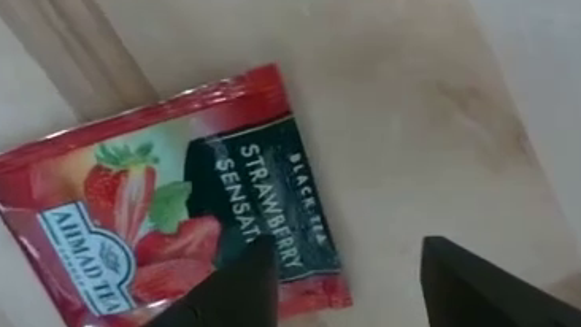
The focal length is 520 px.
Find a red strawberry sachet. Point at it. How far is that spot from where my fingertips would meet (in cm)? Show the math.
Where the fingertips would meet: pixel (353, 253), depth: about 10.9 cm
Red strawberry sachet: pixel (135, 199), depth: about 12.3 cm
Ahead = object depth - fingertip depth = 12.3 - 10.9 = 1.4 cm
Right of the fingertips: about -5.0 cm
Down from the fingertips: about -1.0 cm
Distance = sqrt(ahead^2 + right^2 + down^2) = sqrt(1.4^2 + (-5.0)^2 + (-1.0)^2) = 5.3 cm
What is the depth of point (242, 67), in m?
0.112
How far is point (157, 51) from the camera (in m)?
0.111
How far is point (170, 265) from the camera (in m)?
0.130
